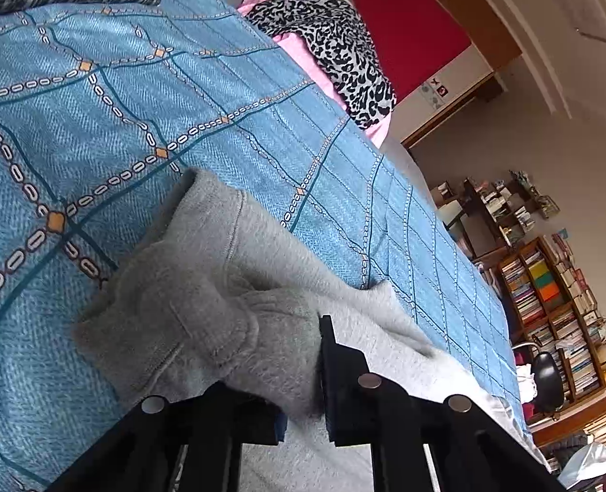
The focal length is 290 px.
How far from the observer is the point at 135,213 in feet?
0.57

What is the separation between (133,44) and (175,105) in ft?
0.40

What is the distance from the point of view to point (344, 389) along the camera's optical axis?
0.273ft

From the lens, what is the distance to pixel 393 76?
2.97 metres

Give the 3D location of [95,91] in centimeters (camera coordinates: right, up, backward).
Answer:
(-18.6, 13.9, -18.4)

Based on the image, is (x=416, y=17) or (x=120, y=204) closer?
(x=120, y=204)

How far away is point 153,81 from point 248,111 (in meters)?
0.15

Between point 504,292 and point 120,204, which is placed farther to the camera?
point 504,292

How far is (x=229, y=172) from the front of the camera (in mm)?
274

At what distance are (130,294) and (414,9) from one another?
3861mm

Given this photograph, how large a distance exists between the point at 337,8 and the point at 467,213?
10.895 feet

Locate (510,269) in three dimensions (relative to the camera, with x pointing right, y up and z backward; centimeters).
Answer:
(210.2, -23.1, -240.5)

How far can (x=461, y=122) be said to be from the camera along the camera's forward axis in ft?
15.10

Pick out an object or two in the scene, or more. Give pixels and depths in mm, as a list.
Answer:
- blue patterned cover [72,125]: 158 mm

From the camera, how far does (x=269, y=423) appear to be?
0.242 ft

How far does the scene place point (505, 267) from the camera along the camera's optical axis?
2.47 metres

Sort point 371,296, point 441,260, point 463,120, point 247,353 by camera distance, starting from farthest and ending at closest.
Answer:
point 463,120 → point 441,260 → point 371,296 → point 247,353

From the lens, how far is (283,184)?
346mm
